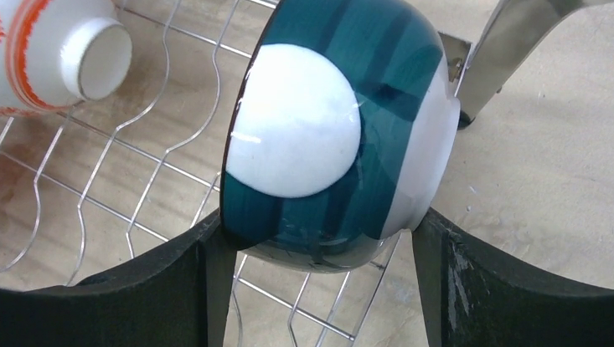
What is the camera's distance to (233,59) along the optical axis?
0.283m

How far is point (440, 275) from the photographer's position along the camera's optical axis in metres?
0.077

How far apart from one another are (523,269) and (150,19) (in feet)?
1.058

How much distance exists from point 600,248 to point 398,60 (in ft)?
0.671

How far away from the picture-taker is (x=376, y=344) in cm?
23.4

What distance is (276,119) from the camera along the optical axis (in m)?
0.108

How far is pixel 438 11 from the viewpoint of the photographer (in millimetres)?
255

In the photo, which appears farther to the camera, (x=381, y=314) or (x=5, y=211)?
(x=5, y=211)

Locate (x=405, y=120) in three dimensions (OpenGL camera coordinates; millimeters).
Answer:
(29, 16, -107)

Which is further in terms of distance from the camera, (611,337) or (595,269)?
(595,269)

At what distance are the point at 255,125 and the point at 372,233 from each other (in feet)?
0.163

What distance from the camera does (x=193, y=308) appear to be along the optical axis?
0.233ft

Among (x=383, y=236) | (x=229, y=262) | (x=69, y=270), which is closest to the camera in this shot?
(x=229, y=262)

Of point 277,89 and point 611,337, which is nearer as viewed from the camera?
point 611,337

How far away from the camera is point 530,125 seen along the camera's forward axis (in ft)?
0.760

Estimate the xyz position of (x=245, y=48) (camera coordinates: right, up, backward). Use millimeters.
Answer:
(-46, 96, -282)

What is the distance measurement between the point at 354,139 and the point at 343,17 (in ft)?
0.128

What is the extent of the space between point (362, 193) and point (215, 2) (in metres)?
0.250

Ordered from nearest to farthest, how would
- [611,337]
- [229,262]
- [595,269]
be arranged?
[611,337], [229,262], [595,269]

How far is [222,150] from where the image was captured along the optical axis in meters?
0.275

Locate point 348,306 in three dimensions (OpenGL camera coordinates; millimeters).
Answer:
(28, -89, -241)

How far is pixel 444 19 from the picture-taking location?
253 mm

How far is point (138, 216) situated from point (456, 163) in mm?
235
